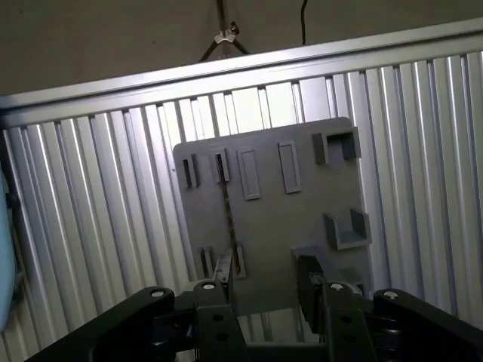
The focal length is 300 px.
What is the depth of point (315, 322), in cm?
11.7
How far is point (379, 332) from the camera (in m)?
0.104
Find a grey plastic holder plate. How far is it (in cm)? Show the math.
Location: (292, 175)
Endpoints: (263, 130), (292, 306)
Apparent span = √((292 - 263)² + (306 - 130)²) = 178 px
Actual span ≈ 21.5 cm
Distance from the camera = focal length × actual span / apparent span = 300 × 21.5 / 178 = 36.2 cm
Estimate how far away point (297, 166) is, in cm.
33.5
